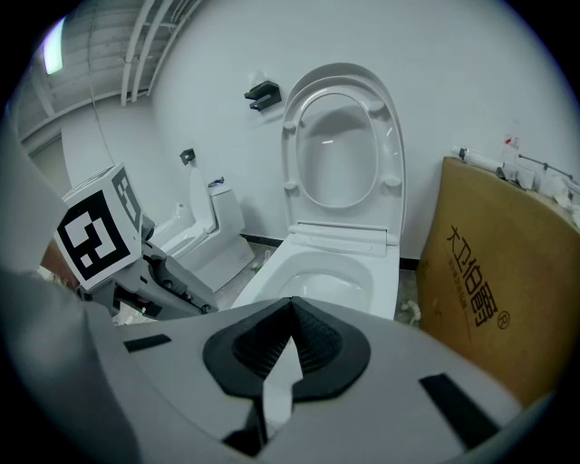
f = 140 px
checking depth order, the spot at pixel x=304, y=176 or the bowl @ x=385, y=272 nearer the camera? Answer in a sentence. Of the spot at pixel x=304, y=176 and the bowl @ x=385, y=272, the shallower in depth is the bowl @ x=385, y=272.
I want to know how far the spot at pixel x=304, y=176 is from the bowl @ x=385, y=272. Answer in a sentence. The spot at pixel x=304, y=176 and the bowl @ x=385, y=272 sit about 36.9cm from each other.
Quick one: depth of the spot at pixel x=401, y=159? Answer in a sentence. Measured from the camera, the spot at pixel x=401, y=159 is 25.5cm away.
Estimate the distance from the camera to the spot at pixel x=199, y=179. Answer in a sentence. The z-distance from the camera to the spot at pixel x=199, y=179 is 77.1cm.
